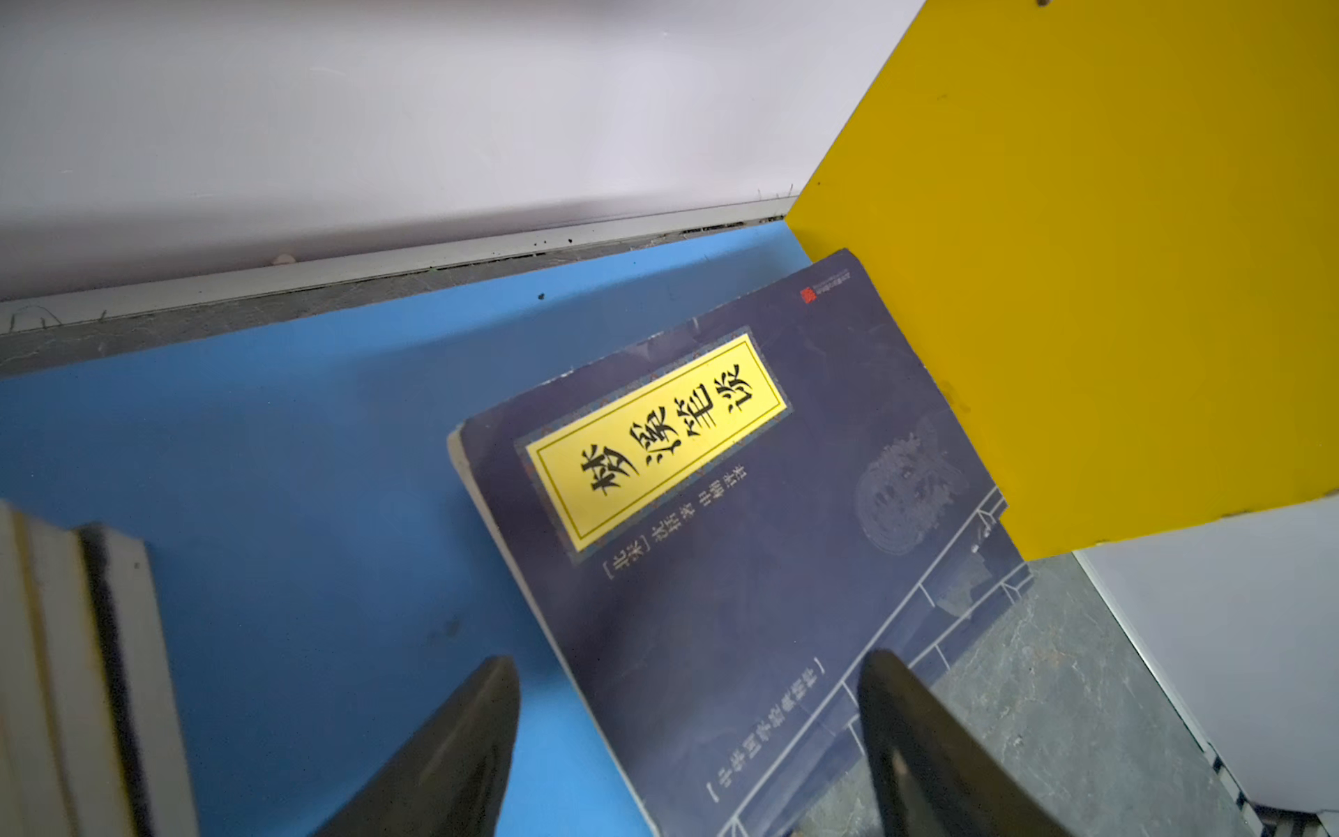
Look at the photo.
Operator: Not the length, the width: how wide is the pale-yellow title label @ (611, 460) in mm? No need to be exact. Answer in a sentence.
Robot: My estimate is 30 millimetres.
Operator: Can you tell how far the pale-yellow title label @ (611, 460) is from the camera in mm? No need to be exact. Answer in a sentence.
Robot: I'd estimate 135 millimetres.
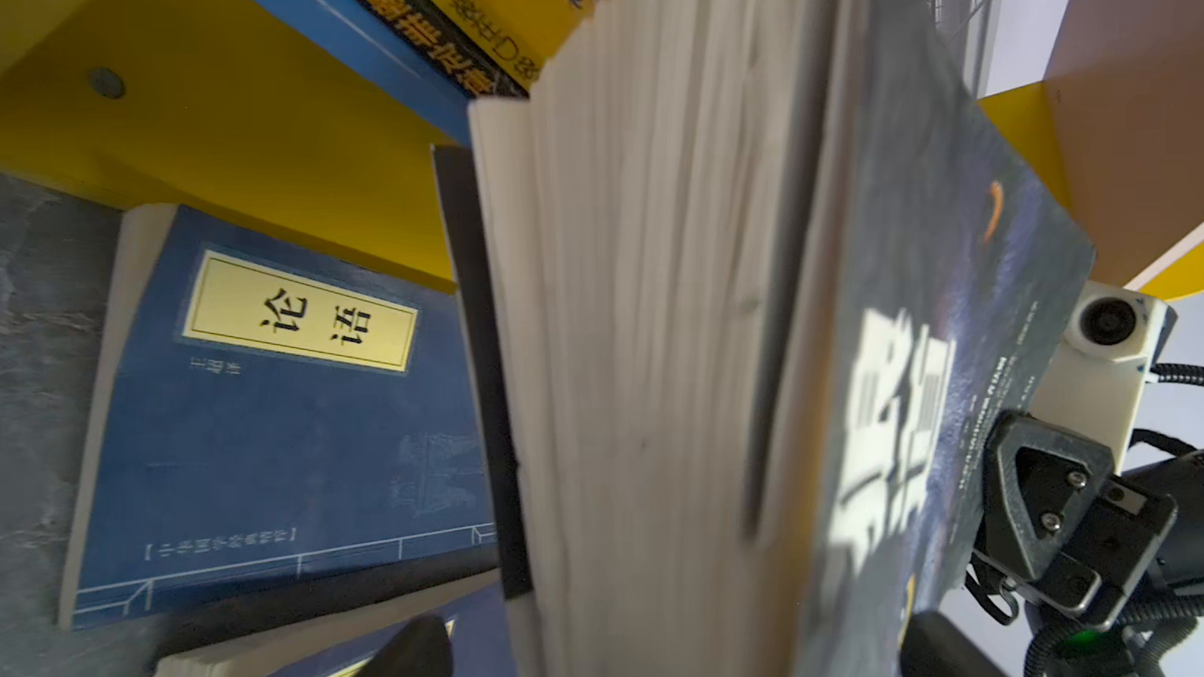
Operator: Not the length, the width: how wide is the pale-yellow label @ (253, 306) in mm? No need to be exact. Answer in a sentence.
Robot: My estimate is 30 millimetres.
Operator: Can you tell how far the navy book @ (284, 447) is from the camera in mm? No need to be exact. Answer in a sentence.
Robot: I'd estimate 218 millimetres.
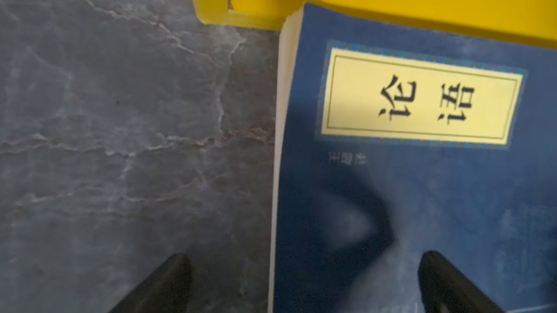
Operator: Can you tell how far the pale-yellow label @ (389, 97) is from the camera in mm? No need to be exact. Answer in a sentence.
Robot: I'd estimate 99 millimetres.
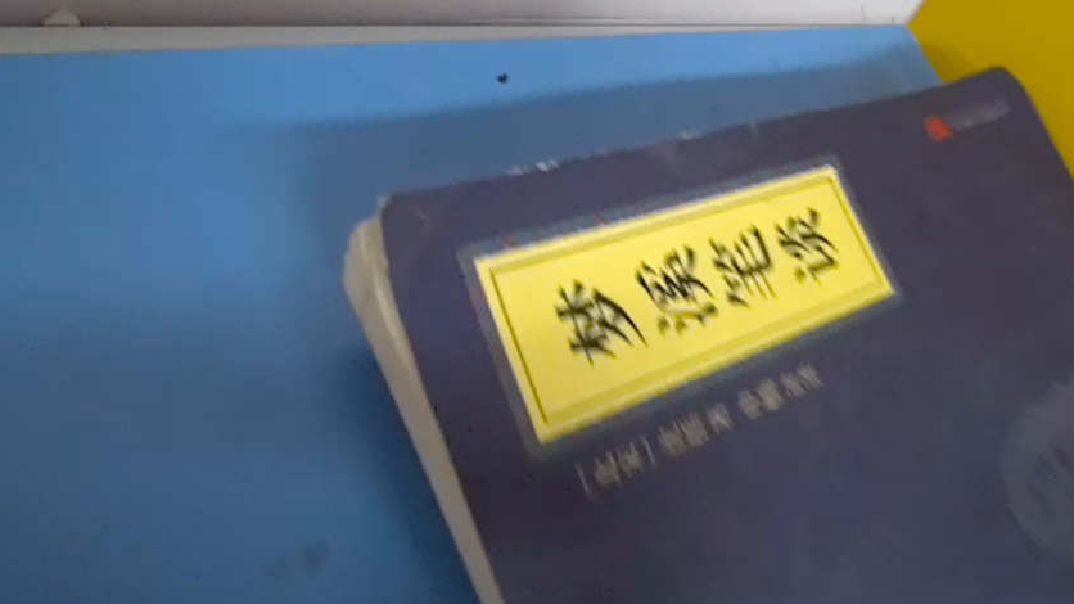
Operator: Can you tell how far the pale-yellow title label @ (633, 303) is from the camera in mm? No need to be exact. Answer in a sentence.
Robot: I'd estimate 156 millimetres.
